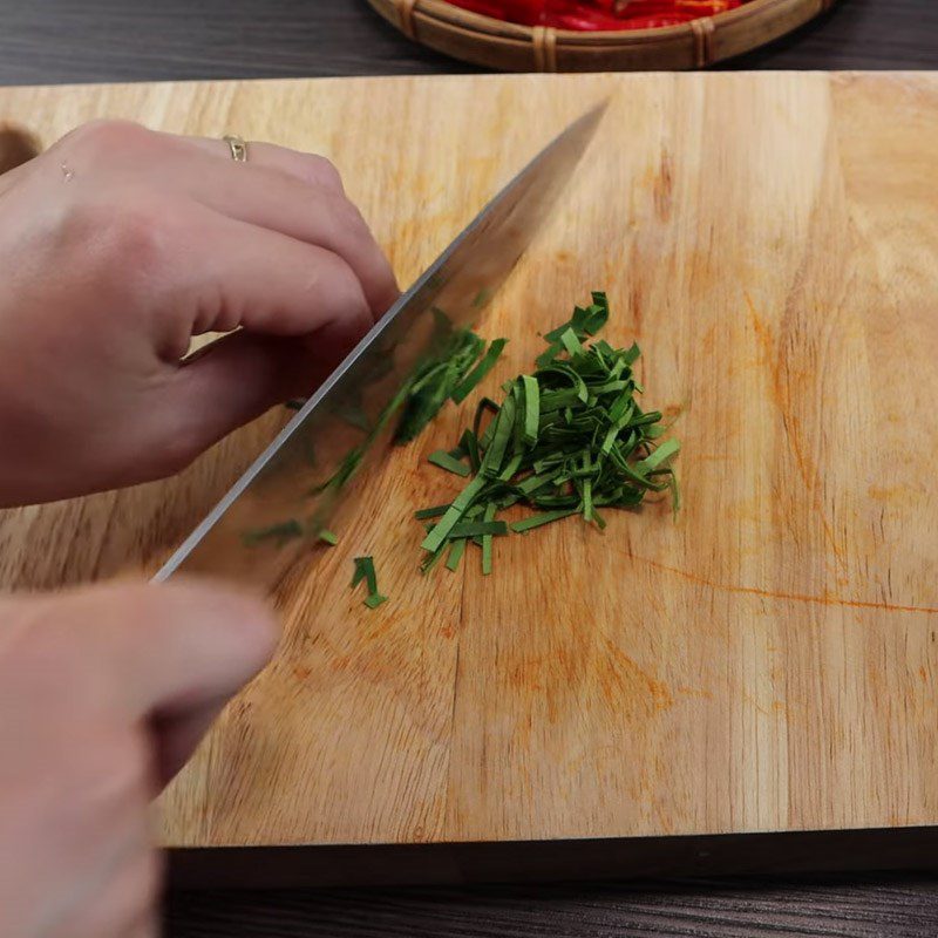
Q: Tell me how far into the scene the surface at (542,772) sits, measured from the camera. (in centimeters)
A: The depth of the surface at (542,772) is 49.1 centimeters.
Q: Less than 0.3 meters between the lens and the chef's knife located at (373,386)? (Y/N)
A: N.
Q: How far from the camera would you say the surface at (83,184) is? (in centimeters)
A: From the viewpoint of this photo, the surface at (83,184) is 49.9 centimeters away.
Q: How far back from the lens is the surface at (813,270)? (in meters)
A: Relative to the camera, the surface at (813,270) sits at a depth of 0.582 meters.
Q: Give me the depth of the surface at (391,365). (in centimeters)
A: Relative to the camera, the surface at (391,365) sits at a depth of 52.6 centimeters.
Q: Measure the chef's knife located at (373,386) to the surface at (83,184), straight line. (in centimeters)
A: The real-world distance between the chef's knife located at (373,386) and the surface at (83,184) is approximately 10.3 centimeters.
